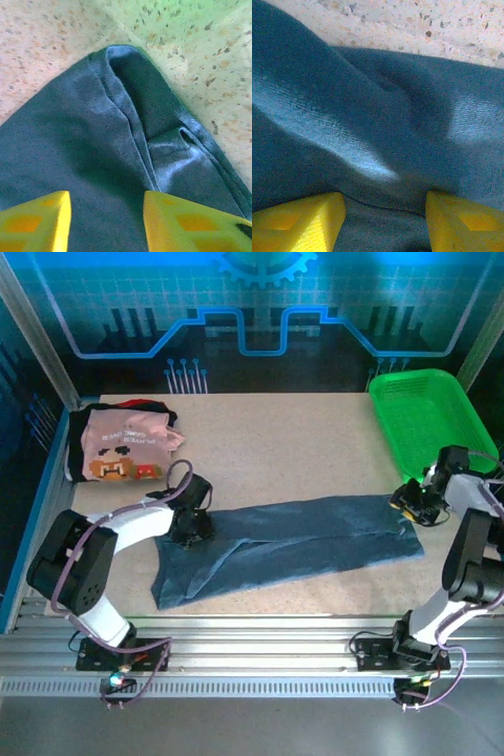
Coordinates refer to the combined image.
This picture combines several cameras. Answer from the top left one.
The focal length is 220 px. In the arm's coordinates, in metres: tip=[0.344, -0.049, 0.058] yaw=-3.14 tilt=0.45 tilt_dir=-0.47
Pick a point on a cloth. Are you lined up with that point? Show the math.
Cloth: at (92, 141)
Going straight down, the gripper lands at: (132, 164)
Offset right in the picture: about -0.027 m
Offset up in the picture: about 0.010 m
Picture right, in the arm's axes = (cos(yaw), sin(yaw)) = (cos(-3.14), sin(-3.14)) = (-1.000, -0.002)
Picture up, in the arm's axes = (-sin(yaw), cos(yaw)) = (0.002, -1.000)
Move = offset right * picture right + offset up * picture up = -0.027 * (-1.000, -0.002) + 0.010 * (0.002, -1.000) = (0.027, -0.010) m
Goal = tip + move = (0.344, -0.049) + (0.027, -0.010) = (0.371, -0.059) m
Length of the move = sqrt(0.027^2 + (-0.010)^2) = 0.029 m
Lined up (within 0.02 m)? 0.029 >= 0.02, so no
